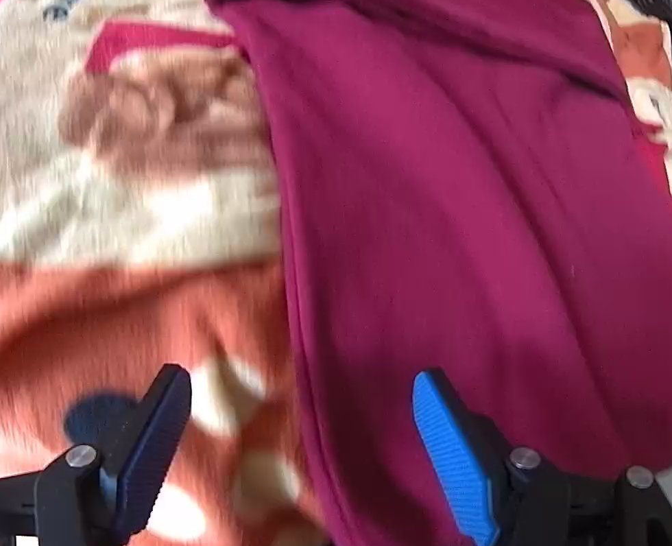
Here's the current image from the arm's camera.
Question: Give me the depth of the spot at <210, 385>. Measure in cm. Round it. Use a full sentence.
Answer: The distance from the camera to the spot at <210, 385> is 14 centimetres.

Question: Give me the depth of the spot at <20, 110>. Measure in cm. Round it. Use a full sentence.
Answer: The distance from the camera to the spot at <20, 110> is 15 centimetres.

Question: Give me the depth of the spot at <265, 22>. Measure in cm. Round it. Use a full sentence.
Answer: The distance from the camera to the spot at <265, 22> is 22 centimetres.

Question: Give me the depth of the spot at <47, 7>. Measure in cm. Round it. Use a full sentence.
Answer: The distance from the camera to the spot at <47, 7> is 18 centimetres.

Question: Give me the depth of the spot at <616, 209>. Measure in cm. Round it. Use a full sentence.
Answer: The distance from the camera to the spot at <616, 209> is 25 centimetres.

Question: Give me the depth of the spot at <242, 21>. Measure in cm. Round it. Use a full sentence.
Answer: The distance from the camera to the spot at <242, 21> is 21 centimetres.

